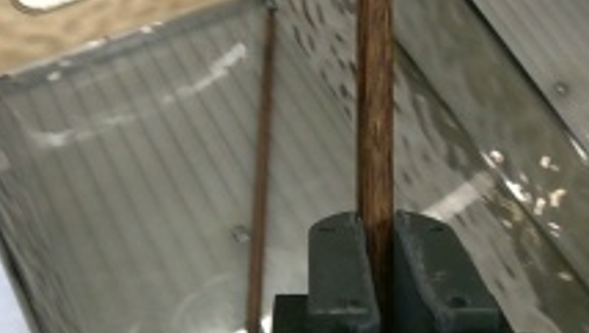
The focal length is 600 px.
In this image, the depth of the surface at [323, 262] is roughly 8cm.
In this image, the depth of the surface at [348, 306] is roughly 7cm.
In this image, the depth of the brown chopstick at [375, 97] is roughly 9cm.
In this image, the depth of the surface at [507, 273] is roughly 22cm.
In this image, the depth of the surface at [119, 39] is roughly 31cm.
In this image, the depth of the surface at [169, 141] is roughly 29cm.
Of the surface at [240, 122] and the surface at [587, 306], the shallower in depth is the surface at [587, 306].
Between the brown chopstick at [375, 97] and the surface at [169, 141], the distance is 21cm.
